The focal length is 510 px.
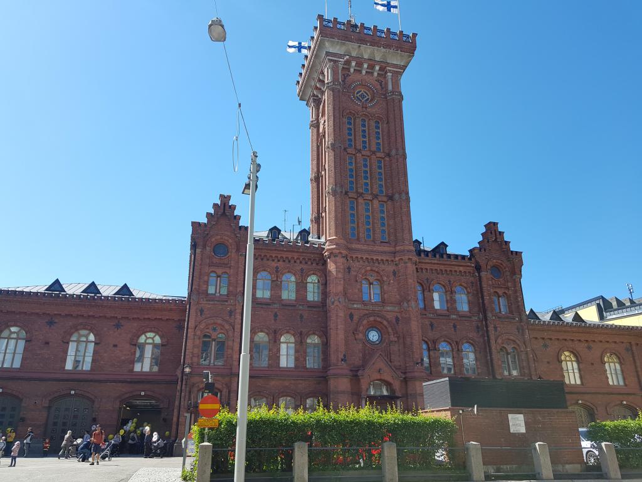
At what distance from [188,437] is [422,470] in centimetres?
1260

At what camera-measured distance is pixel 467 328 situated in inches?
1619

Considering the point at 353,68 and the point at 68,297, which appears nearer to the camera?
the point at 68,297

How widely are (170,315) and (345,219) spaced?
15.4 meters

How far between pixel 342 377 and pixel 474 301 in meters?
13.9

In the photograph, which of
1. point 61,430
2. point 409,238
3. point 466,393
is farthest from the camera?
point 409,238

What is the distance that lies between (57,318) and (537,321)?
3878cm

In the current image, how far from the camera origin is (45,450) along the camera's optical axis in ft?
107

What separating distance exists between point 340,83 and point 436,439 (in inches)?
1339

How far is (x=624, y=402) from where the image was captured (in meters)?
44.1

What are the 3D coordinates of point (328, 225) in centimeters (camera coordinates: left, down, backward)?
(-58, -123, -4094)

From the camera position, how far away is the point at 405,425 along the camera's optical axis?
66.1 feet

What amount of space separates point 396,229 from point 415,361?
10.9 metres

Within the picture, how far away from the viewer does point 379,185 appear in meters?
44.1

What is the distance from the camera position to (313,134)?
165 ft

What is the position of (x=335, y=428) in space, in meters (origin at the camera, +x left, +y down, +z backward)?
(-0.56, 7.11, -19.42)

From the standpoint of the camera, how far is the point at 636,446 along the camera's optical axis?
73.4ft

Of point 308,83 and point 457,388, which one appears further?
point 308,83

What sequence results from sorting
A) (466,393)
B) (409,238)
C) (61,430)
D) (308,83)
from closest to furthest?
1. (466,393)
2. (61,430)
3. (409,238)
4. (308,83)

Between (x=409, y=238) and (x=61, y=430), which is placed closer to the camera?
(x=61, y=430)

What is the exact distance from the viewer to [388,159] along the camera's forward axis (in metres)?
45.2

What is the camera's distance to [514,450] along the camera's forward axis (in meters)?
21.0

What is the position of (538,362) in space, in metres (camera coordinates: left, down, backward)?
(-18.63, 10.37, -43.72)
